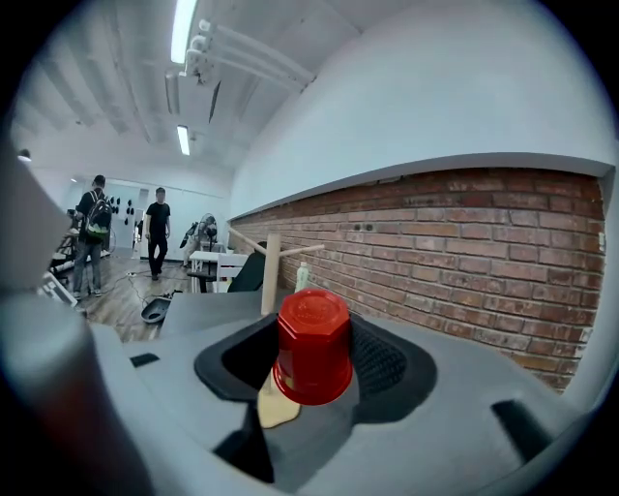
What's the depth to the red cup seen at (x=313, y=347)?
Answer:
Close to 7.7 cm.
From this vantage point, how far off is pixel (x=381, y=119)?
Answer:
It's about 52.3 cm away.
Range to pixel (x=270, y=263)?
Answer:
About 21.4 cm.
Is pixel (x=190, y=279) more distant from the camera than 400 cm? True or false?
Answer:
False
